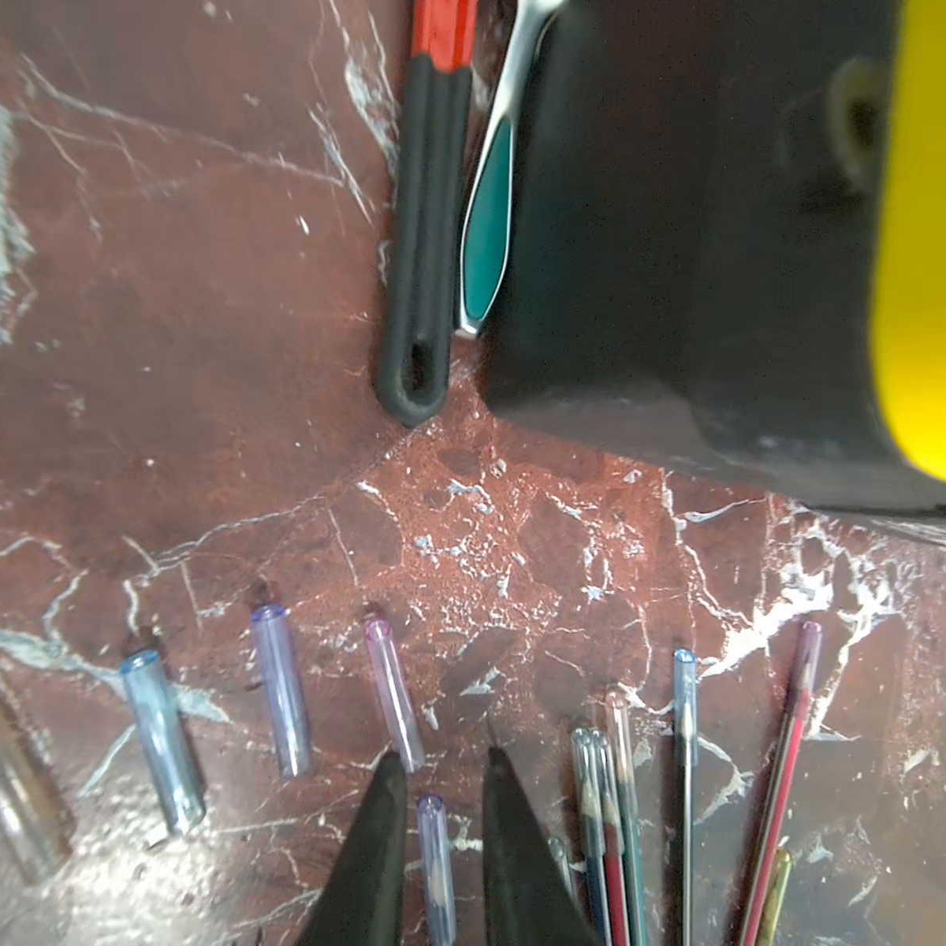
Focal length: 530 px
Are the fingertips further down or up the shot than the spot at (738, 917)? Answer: up
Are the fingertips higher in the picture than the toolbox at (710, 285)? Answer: no
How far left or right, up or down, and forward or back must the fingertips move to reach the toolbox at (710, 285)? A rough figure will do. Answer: right 45 millimetres; up 74 millimetres; forward 31 millimetres
